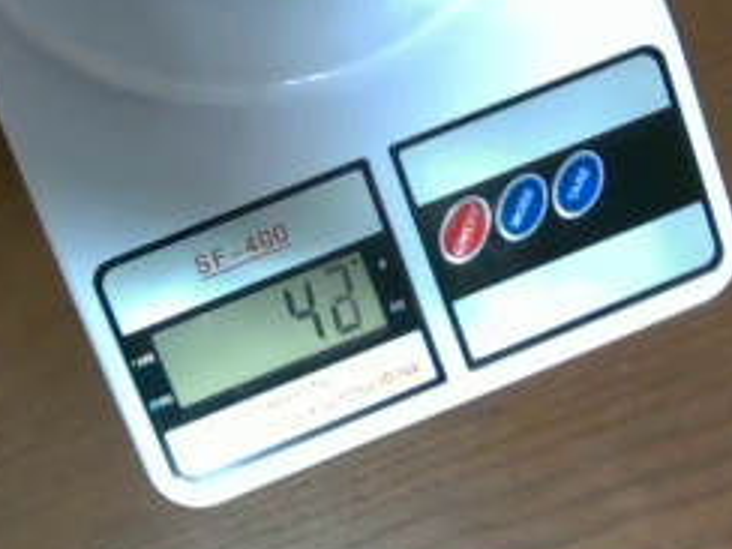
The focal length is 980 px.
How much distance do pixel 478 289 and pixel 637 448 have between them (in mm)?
62

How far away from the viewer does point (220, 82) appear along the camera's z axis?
0.700ft

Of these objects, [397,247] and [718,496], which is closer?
[397,247]

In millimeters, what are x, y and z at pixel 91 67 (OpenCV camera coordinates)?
(-59, -44, 208)

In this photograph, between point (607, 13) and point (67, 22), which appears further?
point (607, 13)

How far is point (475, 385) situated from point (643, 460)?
2.08 inches

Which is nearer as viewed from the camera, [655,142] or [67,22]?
[67,22]

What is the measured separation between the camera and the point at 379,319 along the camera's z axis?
0.751 feet

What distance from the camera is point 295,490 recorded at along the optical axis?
0.784 feet

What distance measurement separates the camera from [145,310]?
216 mm

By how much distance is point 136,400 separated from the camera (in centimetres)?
21.6

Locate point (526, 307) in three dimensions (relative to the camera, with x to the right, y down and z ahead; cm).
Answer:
(3.7, 0.8, 23.7)

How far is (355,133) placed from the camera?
227 millimetres

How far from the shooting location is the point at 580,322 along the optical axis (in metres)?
0.240

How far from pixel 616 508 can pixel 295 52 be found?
138mm

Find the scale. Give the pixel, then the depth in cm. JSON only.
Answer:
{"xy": [577, 304], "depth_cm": 24.0}

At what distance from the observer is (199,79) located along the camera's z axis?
21.2 centimetres

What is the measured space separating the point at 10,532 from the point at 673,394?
0.556 feet
